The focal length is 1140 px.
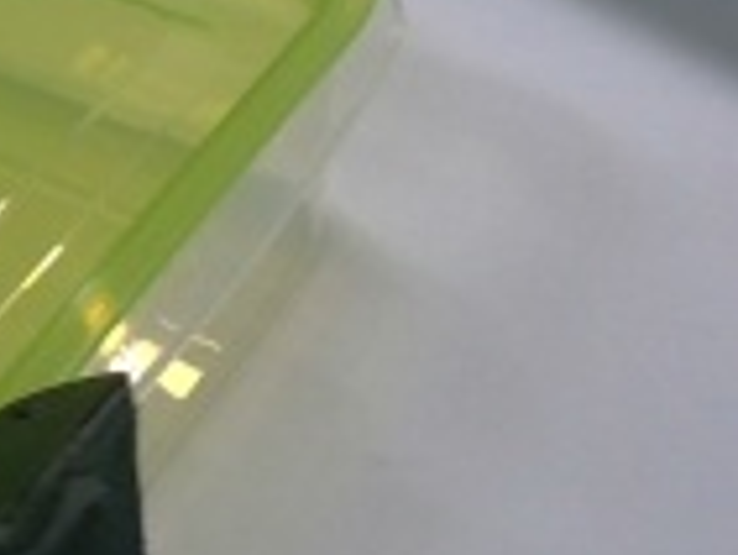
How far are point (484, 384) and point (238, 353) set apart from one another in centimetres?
3.9

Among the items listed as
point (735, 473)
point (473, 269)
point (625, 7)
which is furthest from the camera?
point (625, 7)

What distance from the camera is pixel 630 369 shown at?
16.9 cm

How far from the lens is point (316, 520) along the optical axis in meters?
0.159

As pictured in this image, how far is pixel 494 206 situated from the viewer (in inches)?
7.51

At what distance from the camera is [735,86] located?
20.1 centimetres

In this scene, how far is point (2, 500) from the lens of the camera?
7.7 cm

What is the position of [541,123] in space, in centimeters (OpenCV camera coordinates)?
(3.0, -2.7, 20.1)

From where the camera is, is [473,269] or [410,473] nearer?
[410,473]

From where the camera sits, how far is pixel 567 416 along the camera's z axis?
16.5 centimetres

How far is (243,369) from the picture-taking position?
0.579ft

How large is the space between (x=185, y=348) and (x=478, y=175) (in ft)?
0.188

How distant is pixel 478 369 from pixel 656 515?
0.035 m

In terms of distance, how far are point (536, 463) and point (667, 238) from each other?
0.046m

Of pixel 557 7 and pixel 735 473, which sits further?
pixel 557 7

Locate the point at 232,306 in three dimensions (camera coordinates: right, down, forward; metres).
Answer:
(-0.022, 0.005, 0.185)

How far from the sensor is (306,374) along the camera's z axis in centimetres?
17.5

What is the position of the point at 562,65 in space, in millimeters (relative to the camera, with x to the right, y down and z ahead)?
(35, -38, 209)

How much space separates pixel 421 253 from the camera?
18.6cm

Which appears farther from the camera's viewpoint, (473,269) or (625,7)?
(625,7)

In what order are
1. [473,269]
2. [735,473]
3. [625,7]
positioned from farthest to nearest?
[625,7] > [473,269] > [735,473]

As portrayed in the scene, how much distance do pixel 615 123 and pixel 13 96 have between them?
0.112m
